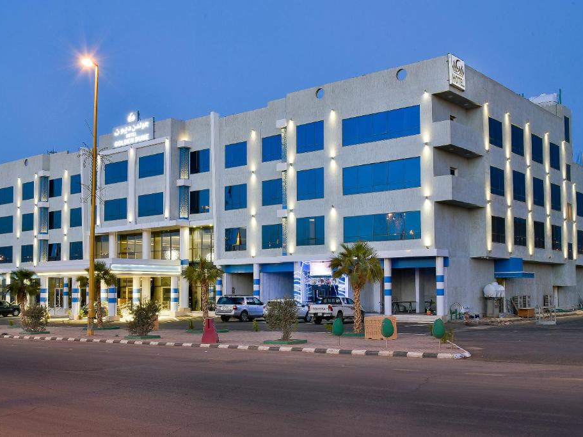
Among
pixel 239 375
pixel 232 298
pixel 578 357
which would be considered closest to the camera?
pixel 239 375

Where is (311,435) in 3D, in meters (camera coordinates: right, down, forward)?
(0.26, 2.85, 8.62)

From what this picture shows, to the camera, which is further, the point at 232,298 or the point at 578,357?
the point at 232,298

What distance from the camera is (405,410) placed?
10342 millimetres

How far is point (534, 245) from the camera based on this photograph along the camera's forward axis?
2083 inches

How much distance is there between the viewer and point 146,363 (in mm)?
18911

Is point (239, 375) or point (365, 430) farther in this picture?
point (239, 375)

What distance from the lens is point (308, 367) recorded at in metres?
17.4

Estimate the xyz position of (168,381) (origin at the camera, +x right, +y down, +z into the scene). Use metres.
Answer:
(-2.72, 3.61, 14.60)

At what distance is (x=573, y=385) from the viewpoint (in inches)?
515

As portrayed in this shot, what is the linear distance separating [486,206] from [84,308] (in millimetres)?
31209

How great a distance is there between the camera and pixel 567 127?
61855 millimetres

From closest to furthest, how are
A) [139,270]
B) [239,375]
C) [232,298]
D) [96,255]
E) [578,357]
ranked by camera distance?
[239,375] < [578,357] < [232,298] < [139,270] < [96,255]

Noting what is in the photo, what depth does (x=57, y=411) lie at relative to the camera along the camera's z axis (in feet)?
35.5

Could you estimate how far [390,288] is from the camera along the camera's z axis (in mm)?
44068

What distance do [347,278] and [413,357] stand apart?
26.7 meters

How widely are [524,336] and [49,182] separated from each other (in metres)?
57.9

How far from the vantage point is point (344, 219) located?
154ft

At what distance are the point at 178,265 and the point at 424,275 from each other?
72.7ft

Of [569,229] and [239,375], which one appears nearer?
[239,375]

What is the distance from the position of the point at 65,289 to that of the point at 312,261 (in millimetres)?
30713

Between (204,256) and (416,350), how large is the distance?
127ft

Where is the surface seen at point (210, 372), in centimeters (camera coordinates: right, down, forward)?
(-204, 385, 1648)
